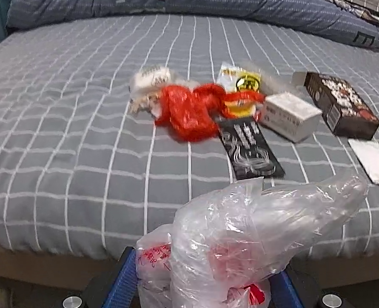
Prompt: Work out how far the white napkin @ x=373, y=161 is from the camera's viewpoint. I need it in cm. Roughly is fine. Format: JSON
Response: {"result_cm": 34}

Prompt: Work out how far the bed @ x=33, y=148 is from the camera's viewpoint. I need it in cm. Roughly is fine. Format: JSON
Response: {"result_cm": 33}

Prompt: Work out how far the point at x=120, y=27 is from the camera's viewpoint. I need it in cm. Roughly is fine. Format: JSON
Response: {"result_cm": 83}

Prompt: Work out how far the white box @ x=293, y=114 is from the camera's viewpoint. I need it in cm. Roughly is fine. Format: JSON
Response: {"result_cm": 34}

